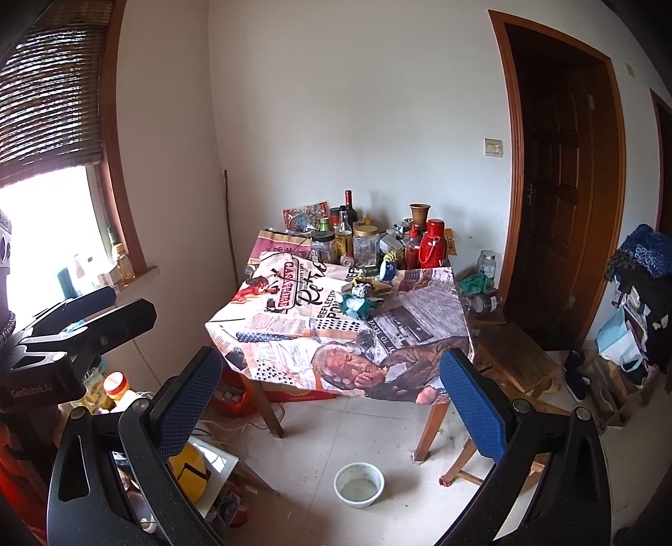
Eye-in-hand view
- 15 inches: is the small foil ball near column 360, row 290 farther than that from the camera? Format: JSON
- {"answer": true}
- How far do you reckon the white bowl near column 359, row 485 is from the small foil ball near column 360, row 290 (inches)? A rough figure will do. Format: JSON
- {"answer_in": 33}
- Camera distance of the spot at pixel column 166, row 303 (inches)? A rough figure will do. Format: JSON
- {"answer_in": 40}
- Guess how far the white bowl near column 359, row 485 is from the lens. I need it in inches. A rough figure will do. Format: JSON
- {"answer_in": 32}
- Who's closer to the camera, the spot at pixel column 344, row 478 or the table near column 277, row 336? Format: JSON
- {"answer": "table near column 277, row 336"}
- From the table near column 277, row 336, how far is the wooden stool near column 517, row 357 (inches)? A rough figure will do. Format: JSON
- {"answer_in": 36}
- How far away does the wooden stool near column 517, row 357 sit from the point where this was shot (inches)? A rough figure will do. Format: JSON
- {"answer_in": 31}
